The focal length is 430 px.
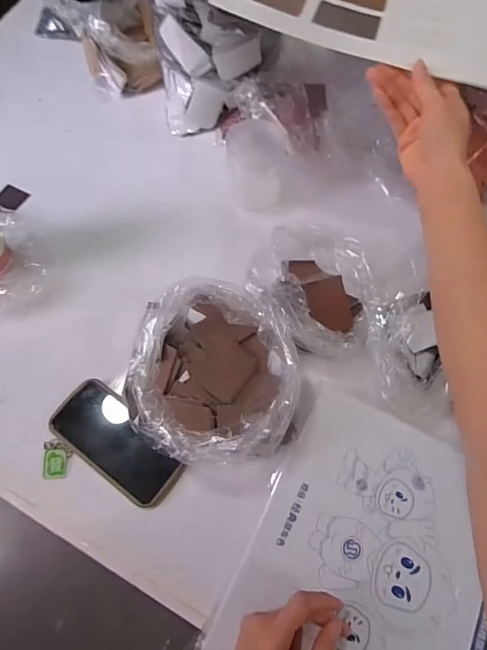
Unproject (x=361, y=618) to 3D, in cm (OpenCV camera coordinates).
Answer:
(11.9, 29.4, 43.1)

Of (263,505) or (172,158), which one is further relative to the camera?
(172,158)

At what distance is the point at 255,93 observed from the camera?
24.87 inches

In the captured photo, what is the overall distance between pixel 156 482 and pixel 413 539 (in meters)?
0.288

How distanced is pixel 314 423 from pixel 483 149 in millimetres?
427

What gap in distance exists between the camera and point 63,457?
52.0 cm

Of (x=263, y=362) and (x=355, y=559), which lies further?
(x=263, y=362)

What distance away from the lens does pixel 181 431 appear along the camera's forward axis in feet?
1.471

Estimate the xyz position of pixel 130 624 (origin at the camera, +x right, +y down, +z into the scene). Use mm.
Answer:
(-270, 714, 1025)

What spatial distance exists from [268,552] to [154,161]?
23.85 inches

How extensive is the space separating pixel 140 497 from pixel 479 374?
37.7 cm

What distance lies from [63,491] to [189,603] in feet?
0.629

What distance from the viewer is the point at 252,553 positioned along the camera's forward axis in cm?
46.2

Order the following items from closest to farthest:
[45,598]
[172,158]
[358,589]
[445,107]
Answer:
[445,107] < [358,589] < [172,158] < [45,598]

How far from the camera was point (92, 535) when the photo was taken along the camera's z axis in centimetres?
48.1

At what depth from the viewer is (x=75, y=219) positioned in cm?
67.1

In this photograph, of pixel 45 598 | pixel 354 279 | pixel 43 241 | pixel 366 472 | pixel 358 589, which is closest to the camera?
pixel 358 589

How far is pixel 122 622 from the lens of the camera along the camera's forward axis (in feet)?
3.370

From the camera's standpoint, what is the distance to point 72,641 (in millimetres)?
1063

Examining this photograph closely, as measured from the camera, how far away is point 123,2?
77.8cm

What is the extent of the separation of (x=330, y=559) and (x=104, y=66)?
81.2 centimetres

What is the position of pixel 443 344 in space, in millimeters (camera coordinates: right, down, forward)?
(164, 16, 353)

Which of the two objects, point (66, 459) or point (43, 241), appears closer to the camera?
point (66, 459)
